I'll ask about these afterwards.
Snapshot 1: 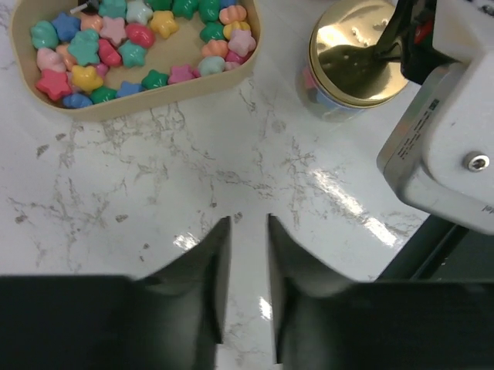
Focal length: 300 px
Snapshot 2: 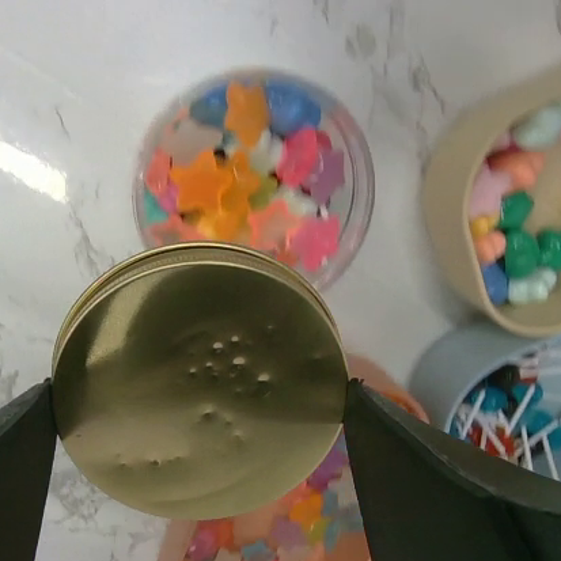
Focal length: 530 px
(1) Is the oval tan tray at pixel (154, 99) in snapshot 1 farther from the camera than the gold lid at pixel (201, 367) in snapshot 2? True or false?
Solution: True
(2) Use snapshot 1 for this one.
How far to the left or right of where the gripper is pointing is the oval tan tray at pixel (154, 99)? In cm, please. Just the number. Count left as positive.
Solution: +7.9
